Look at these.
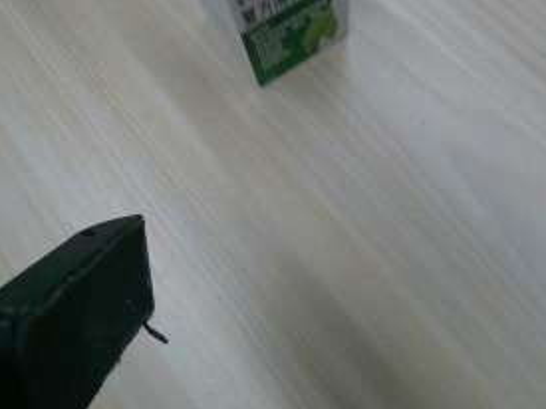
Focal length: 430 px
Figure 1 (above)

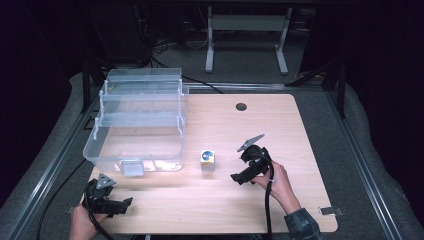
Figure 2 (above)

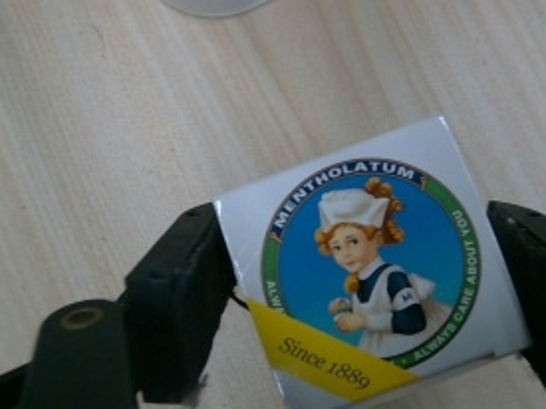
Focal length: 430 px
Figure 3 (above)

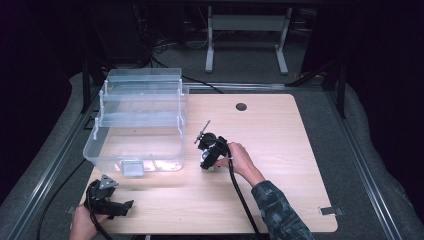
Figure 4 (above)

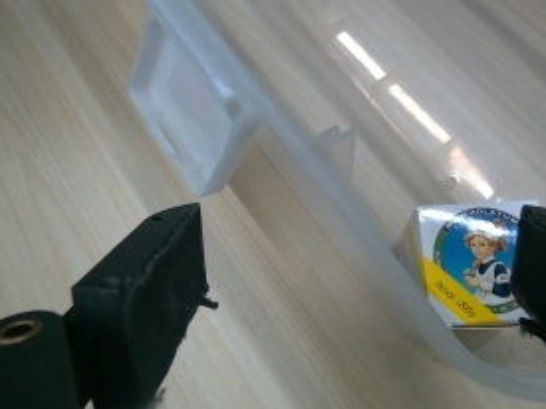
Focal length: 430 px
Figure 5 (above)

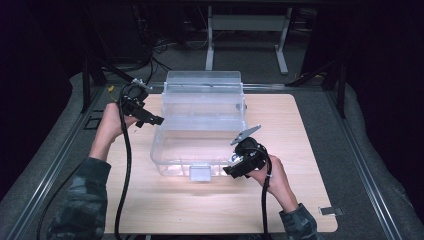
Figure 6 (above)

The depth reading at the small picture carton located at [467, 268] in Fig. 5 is 14.2 cm.
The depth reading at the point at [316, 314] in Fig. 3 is 8.1 cm.
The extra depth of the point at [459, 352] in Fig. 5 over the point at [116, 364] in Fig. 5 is 12.6 cm.
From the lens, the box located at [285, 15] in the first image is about 15.5 cm away.
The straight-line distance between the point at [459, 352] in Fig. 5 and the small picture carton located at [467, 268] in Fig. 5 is 7.5 cm.
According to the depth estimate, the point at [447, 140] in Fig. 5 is 23.0 cm from the camera.
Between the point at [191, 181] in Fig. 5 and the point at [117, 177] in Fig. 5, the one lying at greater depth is the point at [117, 177] in Fig. 5.
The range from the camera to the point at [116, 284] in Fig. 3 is 14.5 cm.
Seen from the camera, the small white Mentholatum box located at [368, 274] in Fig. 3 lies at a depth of 8.0 cm.
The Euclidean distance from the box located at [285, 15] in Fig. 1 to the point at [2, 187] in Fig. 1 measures 13.3 cm.
